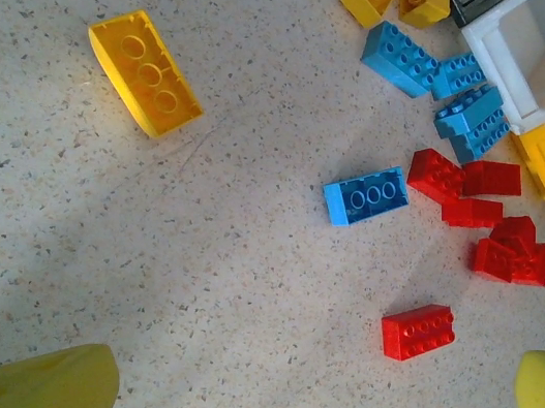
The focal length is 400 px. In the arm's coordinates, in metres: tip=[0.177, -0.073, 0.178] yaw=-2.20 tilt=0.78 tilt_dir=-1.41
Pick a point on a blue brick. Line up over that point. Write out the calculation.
Blue brick: pixel (358, 198)
Where the gripper would land: (150, 292)
Error right in the image ≈ 0.140 m
Error up in the image ≈ 0.062 m
Image right, in the arm's axes = (cos(yaw), sin(yaw)) = (cos(-2.20), sin(-2.20)) = (-0.589, -0.808)
Image up, in the arm's axes = (-sin(yaw), cos(yaw)) = (0.808, -0.589)
Move = error right * image right + error up * image up = 0.140 * (-0.589, -0.808) + 0.062 * (0.808, -0.589) = (-0.032, -0.150) m
New position = tip + move = (0.177, -0.073) + (-0.032, -0.150) = (0.145, -0.223) m
Distance to move = sqrt((-0.032)^2 + (-0.150)^2) = 0.153 m
Lined up to begin with (within 0.02 m)? 0.153 >= 0.02, so no
